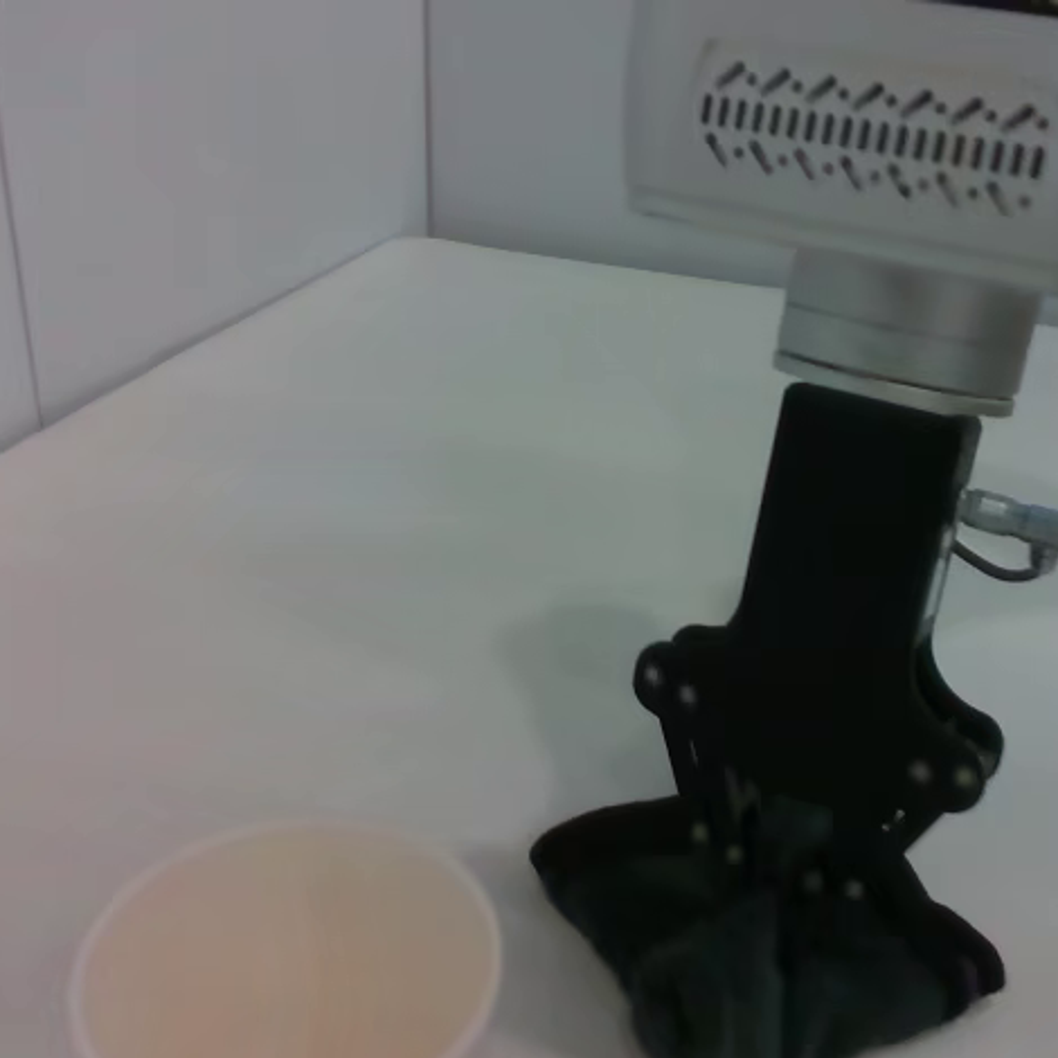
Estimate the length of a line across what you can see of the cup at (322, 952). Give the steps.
Real size ≈ 7.1 cm
Opposite edges: (79, 952), (500, 952)
Size in the image = 500 − 79 = 421 px
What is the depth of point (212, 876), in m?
0.262
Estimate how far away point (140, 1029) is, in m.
0.238
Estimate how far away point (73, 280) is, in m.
0.617
